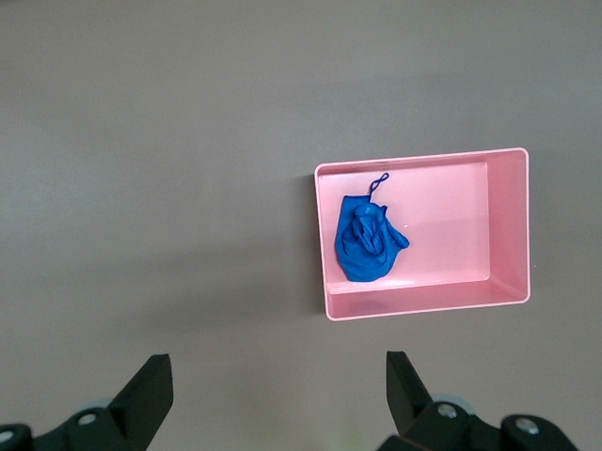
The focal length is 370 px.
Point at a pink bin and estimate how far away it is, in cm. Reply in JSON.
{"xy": [458, 206], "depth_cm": 64.4}
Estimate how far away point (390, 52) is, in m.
0.610
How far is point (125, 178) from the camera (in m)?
0.628
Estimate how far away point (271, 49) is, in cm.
60.6
